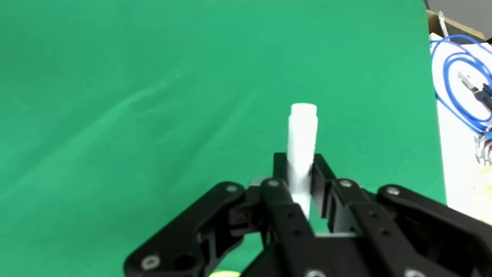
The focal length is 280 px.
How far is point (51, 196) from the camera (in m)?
0.275
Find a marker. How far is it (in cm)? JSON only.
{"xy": [302, 146], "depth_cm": 15.3}
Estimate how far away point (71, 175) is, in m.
0.286
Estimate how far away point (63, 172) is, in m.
0.285
